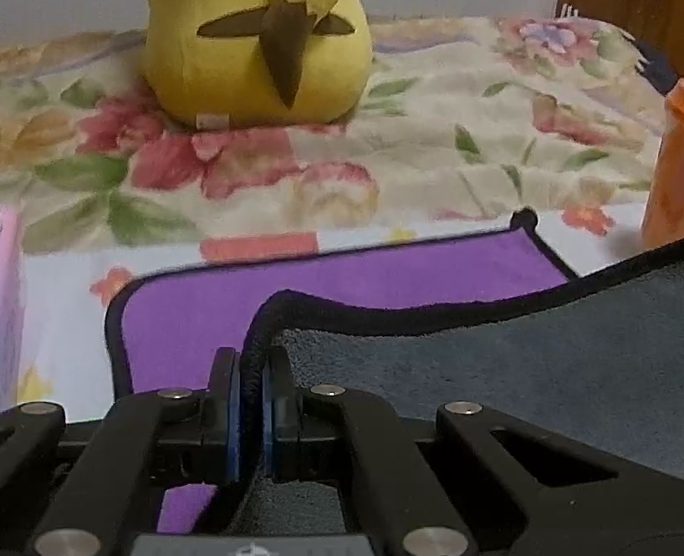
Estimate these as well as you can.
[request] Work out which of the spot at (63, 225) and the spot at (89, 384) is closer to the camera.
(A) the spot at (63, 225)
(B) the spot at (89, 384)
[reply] B
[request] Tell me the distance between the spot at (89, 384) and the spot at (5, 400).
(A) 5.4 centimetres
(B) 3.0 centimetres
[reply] A
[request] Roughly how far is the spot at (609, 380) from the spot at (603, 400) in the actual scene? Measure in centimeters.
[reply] 0.9 centimetres
